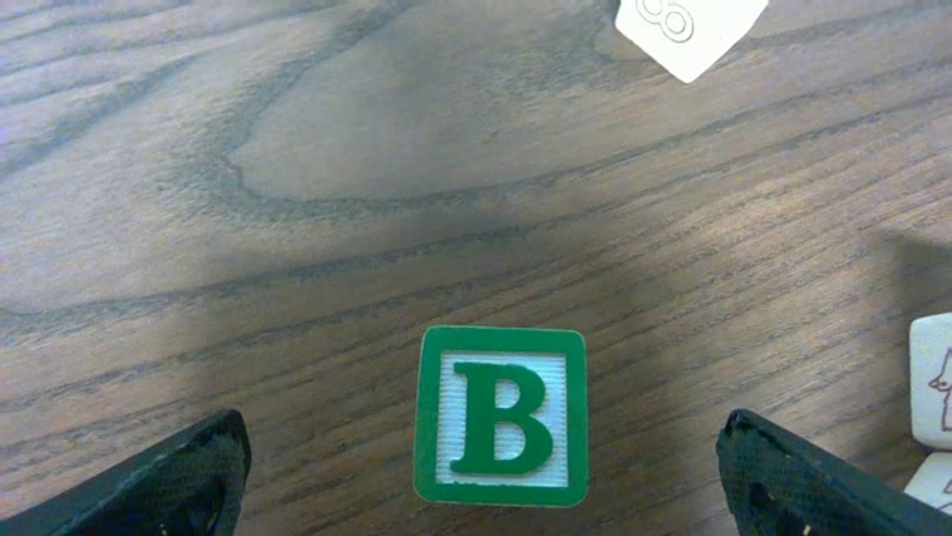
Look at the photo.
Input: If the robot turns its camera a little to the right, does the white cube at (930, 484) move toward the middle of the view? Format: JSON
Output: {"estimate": "yes"}
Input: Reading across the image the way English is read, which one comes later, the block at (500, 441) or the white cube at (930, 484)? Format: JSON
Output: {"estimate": "the white cube"}
